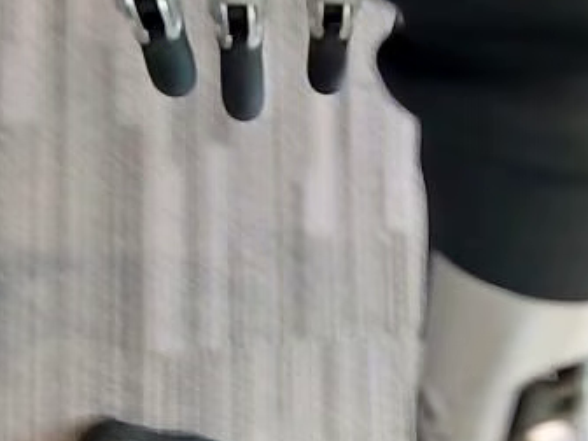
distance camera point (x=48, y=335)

roughly 54.0 centimeters

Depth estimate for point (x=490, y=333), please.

roughly 6.9 centimeters

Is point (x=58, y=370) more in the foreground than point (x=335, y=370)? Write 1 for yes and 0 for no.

1

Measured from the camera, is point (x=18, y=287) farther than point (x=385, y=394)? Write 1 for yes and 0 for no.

0

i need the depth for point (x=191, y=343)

roughly 58.3 centimeters

